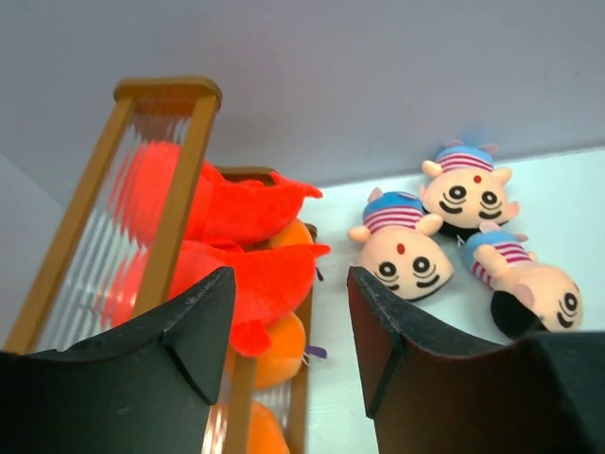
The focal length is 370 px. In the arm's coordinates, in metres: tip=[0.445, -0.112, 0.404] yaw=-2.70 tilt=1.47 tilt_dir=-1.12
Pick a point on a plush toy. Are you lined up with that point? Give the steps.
Plush toy: pixel (465, 193)
Spot straight below the gripper: (317, 409)
Gap right in the image ≈ 0.217 m
Gap up in the image ≈ 0.262 m
Image right, in the arm's axes = (cos(yaw), sin(yaw)) = (cos(-2.70), sin(-2.70)) = (-0.904, -0.427)
Image up, in the arm's axes = (-sin(yaw), cos(yaw)) = (0.427, -0.904)
Move = gap right × image right + gap up × image up = 0.217 × (-0.904, -0.427) + 0.262 × (0.427, -0.904) = (-0.084, -0.330) m
Goal = tip + move = (0.445, -0.112) + (-0.084, -0.330) = (0.361, -0.442) m
Length of the move = √((-0.084)² + (-0.330)²) = 0.341 m
Lined up (within 0.02 m)? 0.341 ≥ 0.02, so no
